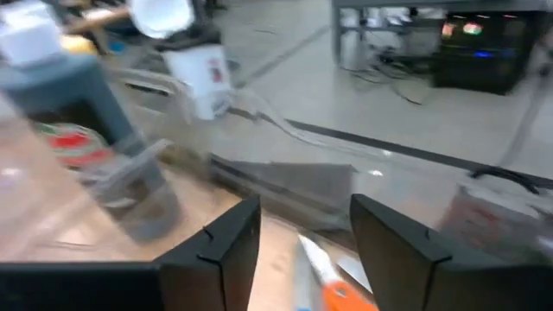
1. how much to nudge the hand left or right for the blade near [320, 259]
Right by 0.7 inches.
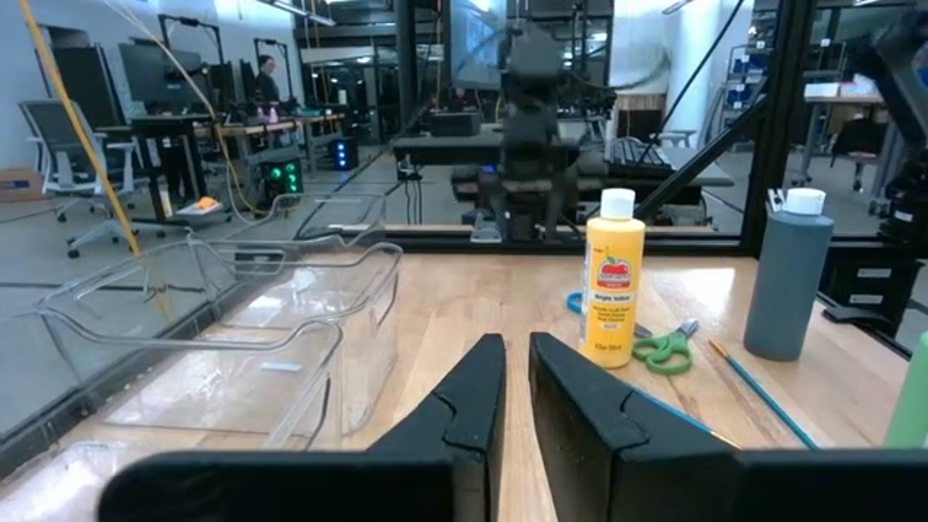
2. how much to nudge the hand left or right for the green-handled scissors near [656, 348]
Right by 7.1 inches.
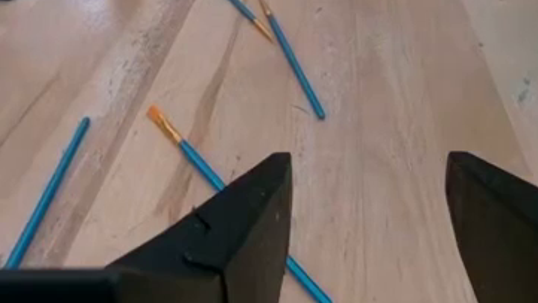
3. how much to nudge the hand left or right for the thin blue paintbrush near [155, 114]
Left by 4.6 inches.
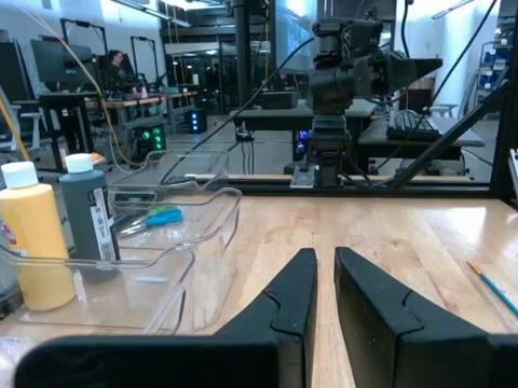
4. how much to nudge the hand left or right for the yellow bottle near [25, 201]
Left by 11.0 inches.
